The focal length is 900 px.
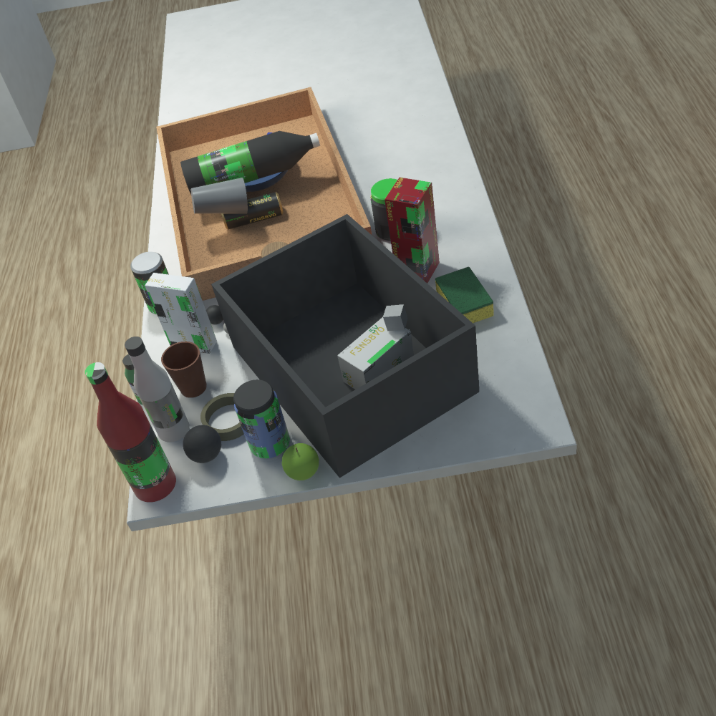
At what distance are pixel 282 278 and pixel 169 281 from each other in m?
0.213

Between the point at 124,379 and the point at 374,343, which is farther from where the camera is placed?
the point at 124,379

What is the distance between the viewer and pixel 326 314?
1793 millimetres

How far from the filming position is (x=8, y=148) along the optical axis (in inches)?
146.40

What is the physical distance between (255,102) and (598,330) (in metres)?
1.163

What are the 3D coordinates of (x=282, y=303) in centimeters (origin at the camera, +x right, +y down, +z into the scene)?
(-14.8, -10.8, 176.0)

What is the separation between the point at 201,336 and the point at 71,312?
1.409 meters

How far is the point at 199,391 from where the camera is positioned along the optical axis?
1.687m

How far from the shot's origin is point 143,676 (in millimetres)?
2065

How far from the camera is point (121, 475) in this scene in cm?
247.8

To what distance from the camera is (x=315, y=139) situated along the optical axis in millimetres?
2018

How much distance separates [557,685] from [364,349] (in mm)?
886

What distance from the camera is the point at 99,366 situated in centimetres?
135.2

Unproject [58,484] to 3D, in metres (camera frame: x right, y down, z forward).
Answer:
(-0.832, 0.351, 2.486)

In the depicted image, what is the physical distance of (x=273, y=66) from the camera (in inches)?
98.64

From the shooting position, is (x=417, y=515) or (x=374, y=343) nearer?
(x=374, y=343)

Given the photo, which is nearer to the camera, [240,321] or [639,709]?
[240,321]

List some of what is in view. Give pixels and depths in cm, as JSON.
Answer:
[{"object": "sponge", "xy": [465, 294], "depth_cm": 172.4}, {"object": "bottle", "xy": [157, 393], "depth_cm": 153.2}]
